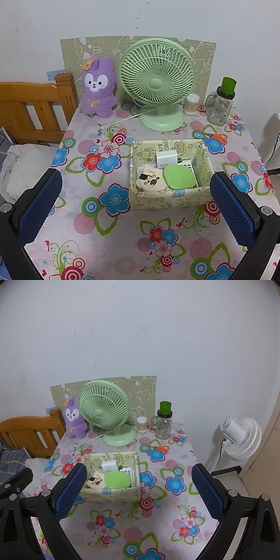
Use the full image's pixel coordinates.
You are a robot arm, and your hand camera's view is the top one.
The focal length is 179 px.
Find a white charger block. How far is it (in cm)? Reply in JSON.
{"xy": [166, 158], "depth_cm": 46.1}
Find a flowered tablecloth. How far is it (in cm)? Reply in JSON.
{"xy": [121, 244], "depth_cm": 34.0}
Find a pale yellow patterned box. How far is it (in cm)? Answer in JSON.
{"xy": [169, 199], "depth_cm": 36.1}
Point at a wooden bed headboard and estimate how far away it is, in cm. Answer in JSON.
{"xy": [16, 107], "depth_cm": 77.8}
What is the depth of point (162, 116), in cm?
66.4
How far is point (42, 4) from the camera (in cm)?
50.2
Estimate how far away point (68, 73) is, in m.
0.68
